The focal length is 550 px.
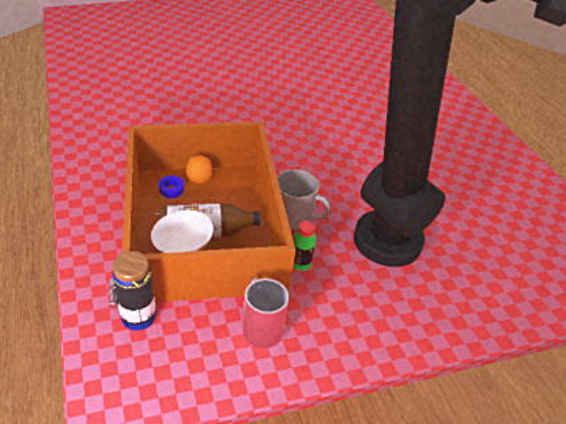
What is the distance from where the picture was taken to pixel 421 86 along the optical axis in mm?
837

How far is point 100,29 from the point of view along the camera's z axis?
1778 mm

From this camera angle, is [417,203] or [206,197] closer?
[417,203]

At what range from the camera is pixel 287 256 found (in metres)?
0.974

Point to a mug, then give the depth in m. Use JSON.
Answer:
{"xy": [264, 324], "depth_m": 0.904}

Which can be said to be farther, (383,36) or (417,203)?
(383,36)

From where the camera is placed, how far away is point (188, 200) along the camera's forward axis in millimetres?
1209

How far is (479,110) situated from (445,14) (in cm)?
93.1

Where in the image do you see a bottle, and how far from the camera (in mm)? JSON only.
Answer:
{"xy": [304, 246], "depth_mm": 1048}

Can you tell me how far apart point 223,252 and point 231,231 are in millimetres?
160

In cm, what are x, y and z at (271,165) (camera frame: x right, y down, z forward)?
(-2.5, -9.6, 113.8)

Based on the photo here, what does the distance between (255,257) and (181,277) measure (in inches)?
5.38

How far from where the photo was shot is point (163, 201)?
3.932 ft

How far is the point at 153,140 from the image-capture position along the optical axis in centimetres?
121.9

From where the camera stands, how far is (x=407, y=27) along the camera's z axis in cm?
77.4

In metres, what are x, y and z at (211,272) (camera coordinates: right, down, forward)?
(-0.128, 0.108, 0.970)

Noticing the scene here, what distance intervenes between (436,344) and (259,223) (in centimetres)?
40.5

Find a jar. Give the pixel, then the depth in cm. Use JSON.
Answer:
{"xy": [134, 290], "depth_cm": 86.9}

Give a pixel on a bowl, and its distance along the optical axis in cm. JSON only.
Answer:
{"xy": [182, 231], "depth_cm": 106.7}

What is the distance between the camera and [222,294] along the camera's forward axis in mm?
1018
